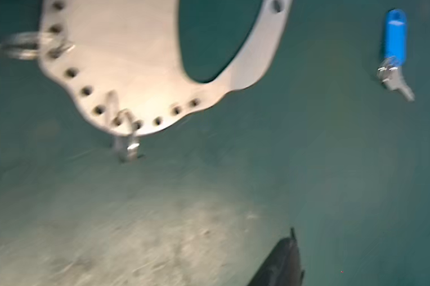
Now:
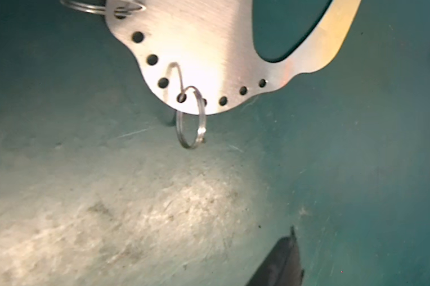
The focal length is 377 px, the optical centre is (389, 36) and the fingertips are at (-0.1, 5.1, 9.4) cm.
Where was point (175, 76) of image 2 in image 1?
[110, 103]
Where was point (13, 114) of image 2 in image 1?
out of view
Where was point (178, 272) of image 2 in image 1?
[130, 278]
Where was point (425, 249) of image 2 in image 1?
[385, 246]
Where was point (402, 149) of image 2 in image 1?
[349, 152]
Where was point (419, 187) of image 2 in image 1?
[371, 186]
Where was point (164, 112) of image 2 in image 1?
[102, 135]
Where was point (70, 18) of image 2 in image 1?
[8, 62]
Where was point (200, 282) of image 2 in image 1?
out of view
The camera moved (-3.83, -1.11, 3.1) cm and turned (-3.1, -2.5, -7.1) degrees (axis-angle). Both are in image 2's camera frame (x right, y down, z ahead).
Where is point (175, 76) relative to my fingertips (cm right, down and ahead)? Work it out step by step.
Match in image 1: (110, 103)
Lens distortion: small
Without the rotation = (110, 103) rotated by (3.1, 2.5, 7.1) degrees = (131, 48)
Shift in x = 131 - 175 = -44 px
Pixels from centre = 131 - 389 = -258 px
Depth = (focal length * move right - pixels from centre * move ahead) / shift = (377 * (-3.83) - (-258) * 3.1) / (-44) = (-1443.91 - (-799.8)) / (-44) = -644.11 / (-44) = 14.6 cm
Right of the camera = (x - centre x) * depth / focal length = (175 - 389) * 14.6 / 377 = -8.3 cm
Down from the camera = (y - centre y) * depth / focal length = (76 - 36) * 14.6 / 377 = 1.5 cm
From the fingertips = (right, down, depth) - fingertips = (-8.3, 1.5, 14.6) - (-0.1, 5.1, 9.4) = (-8.2, -3.6, 5.2) cm
Would the fingertips close on that exact spot? no
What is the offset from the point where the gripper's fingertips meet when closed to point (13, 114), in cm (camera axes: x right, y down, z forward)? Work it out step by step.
Match in image 1: out of view, so can't triangulate
Depth: about 11.6 cm
Right of the camera: about -11.6 cm
Down from the camera: about 2.2 cm
From the fingertips = (right, down, depth) - fingertips = (-11.6, 2.2, 11.6) - (-0.1, 5.1, 9.4) = (-11.5, -2.9, 2.2) cm
Would the fingertips close on that exact spot? no
